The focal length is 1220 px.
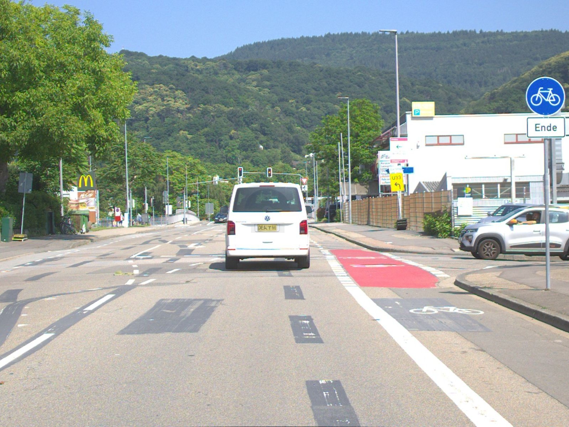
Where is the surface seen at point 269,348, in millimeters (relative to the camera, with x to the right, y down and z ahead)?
(-156, 1426, 12950)

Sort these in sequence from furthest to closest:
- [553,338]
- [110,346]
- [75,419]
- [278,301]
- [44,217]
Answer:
[44,217]
[278,301]
[553,338]
[110,346]
[75,419]

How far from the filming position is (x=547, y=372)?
11246 millimetres

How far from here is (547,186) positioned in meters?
76.1

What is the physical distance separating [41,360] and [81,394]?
7.57 feet

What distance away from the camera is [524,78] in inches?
733

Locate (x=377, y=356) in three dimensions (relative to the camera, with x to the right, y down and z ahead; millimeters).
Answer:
(943, 1442, 12379)

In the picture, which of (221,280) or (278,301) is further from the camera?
(221,280)

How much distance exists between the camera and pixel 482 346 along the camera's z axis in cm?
1321

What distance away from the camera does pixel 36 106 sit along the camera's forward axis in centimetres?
5370

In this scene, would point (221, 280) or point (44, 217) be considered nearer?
point (221, 280)

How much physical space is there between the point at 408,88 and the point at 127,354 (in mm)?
45069

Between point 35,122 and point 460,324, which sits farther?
point 35,122

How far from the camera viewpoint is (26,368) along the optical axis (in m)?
11.5

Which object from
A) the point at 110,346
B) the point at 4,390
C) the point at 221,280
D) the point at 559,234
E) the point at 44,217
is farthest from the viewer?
the point at 44,217

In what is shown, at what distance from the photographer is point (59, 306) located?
18795 mm

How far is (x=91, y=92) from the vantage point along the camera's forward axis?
179 ft

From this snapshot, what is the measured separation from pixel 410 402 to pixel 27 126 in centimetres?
4618

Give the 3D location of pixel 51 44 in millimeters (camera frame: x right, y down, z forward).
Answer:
(-10421, -7523, 54468)

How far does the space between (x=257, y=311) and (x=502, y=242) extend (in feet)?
53.0

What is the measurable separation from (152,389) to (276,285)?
13.0m

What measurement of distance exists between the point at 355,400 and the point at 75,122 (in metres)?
45.6

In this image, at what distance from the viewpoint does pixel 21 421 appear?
28.3 feet
